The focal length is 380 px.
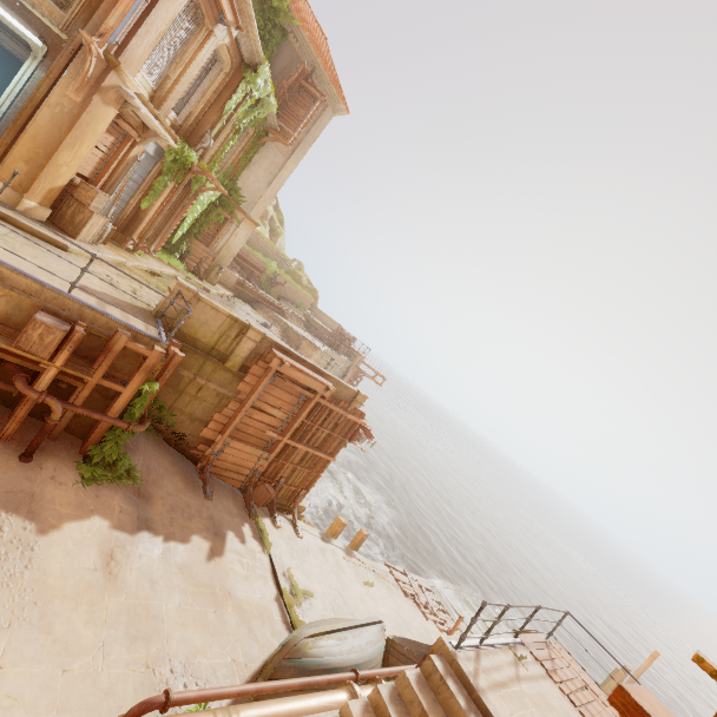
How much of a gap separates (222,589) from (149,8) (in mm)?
14181

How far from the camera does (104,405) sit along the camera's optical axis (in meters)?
8.52

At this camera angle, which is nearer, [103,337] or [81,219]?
[103,337]

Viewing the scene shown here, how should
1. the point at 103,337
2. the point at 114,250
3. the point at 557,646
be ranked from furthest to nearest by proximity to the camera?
the point at 114,250
the point at 557,646
the point at 103,337

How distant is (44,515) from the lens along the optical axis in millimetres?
6944

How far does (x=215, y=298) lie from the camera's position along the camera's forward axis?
767 inches

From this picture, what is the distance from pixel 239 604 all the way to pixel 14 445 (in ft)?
19.2

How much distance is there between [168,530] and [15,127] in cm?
1039

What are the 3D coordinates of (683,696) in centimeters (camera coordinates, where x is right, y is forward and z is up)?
(3781, 4468, -3934)

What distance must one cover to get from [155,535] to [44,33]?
14.2m

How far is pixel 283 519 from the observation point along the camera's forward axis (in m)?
14.1

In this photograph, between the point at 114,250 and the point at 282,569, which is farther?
the point at 114,250

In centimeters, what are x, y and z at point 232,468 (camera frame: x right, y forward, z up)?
(-424, 1276, -372)

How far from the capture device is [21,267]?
7256 mm

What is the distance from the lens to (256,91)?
1533 cm

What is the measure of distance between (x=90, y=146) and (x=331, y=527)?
16.0 meters

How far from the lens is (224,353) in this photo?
453 inches

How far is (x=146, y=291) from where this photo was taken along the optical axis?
11.7 metres

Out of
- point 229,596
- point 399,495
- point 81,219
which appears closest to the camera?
point 229,596

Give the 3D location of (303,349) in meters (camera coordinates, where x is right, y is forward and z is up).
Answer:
(-3.84, 26.39, 0.61)

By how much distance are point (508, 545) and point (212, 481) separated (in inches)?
2119

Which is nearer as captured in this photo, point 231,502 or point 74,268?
point 74,268

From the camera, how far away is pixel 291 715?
6.17 meters
